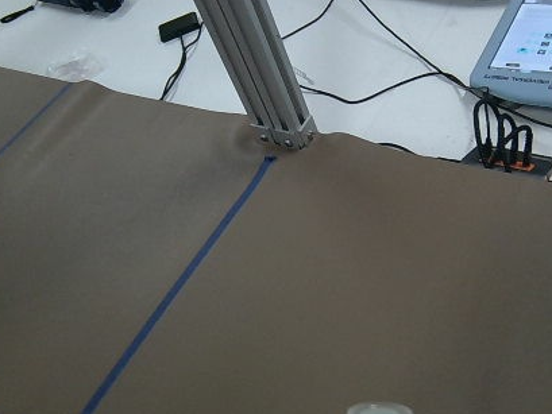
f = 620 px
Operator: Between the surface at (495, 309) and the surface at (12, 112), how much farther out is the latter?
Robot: Approx. 445 mm
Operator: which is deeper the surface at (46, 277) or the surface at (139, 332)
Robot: The surface at (46, 277)
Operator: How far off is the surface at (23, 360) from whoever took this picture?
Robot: Approx. 609 mm
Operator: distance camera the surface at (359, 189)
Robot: Approx. 608 mm
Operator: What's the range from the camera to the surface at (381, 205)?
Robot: Approx. 586 mm
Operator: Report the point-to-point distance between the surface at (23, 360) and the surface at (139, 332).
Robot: Approx. 119 mm
